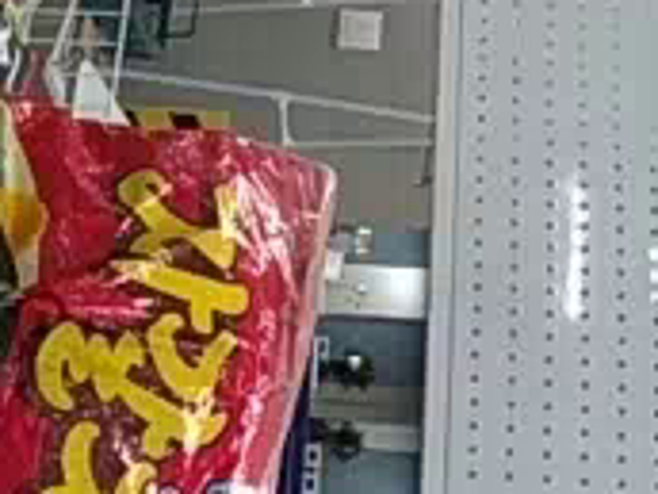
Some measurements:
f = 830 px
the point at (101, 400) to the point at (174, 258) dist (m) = 0.04
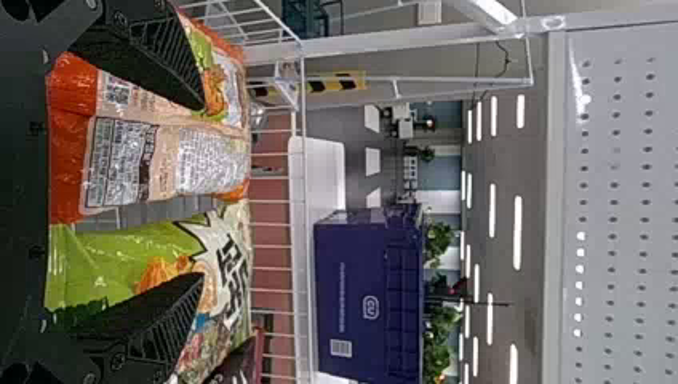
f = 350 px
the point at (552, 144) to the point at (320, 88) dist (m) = 1.79
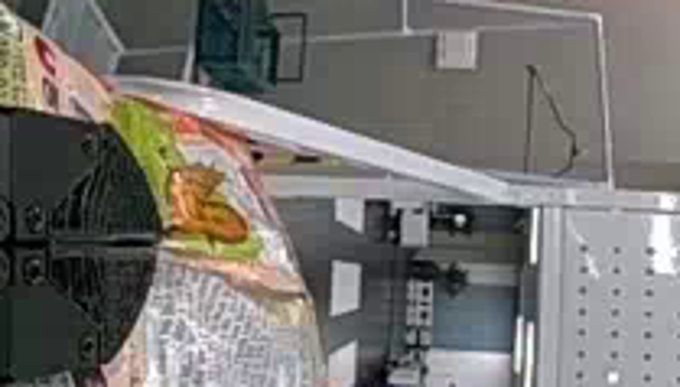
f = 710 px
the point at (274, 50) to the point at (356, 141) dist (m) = 1.80
